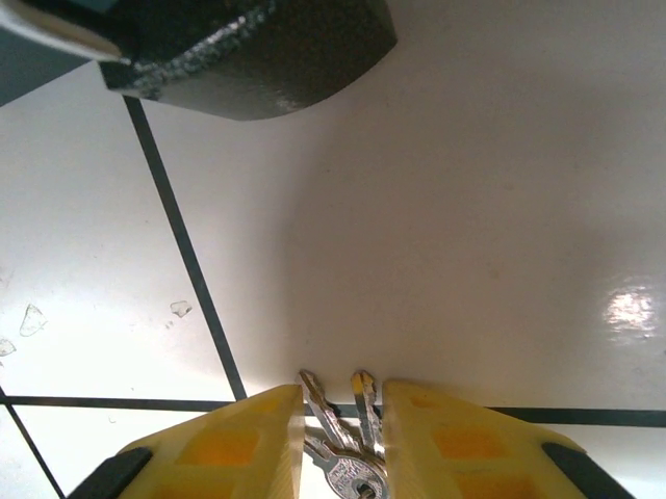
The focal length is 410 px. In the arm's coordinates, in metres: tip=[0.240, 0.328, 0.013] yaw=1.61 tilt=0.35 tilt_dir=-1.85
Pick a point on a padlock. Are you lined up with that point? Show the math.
Padlock: pixel (250, 47)
Where the gripper would land: (345, 398)
Offset right in the picture ≈ 0.000 m
Offset up in the picture ≈ 0.070 m
Picture right, in the arm's axes = (cos(yaw), sin(yaw)) = (cos(1.61), sin(1.61)) = (-0.039, 0.999)
Picture up, in the arm's axes = (-sin(yaw), cos(yaw)) = (-0.999, -0.039)
Move = offset right × picture right + offset up × picture up = 0.000 × (-0.039, 0.999) + 0.070 × (-0.999, -0.039) = (-0.070, -0.003) m
Goal = tip + move = (0.240, 0.328) + (-0.070, -0.003) = (0.170, 0.325) m
Distance to move = √((-0.070)² + (-0.003)²) = 0.070 m
Lined up (within 0.02 m)? 0.070 ≥ 0.02, so no
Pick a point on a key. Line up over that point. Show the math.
Key: pixel (347, 468)
Where the gripper would land: (345, 398)
Offset right in the picture ≈ 0.000 m
Offset up in the picture ≈ -0.023 m
Picture right, in the arm's axes = (cos(yaw), sin(yaw)) = (cos(1.61), sin(1.61)) = (-0.039, 0.999)
Picture up, in the arm's axes = (-sin(yaw), cos(yaw)) = (-0.999, -0.039)
Move = offset right × picture right + offset up × picture up = 0.000 × (-0.039, 0.999) + (-0.023) × (-0.999, -0.039) = (0.023, 0.001) m
Goal = tip + move = (0.240, 0.328) + (0.023, 0.001) = (0.263, 0.329) m
Distance to move = √(0.023² + 0.001²) = 0.023 m
Lined up before moving (within 0.02 m)? 0.023 ≥ 0.02, so no
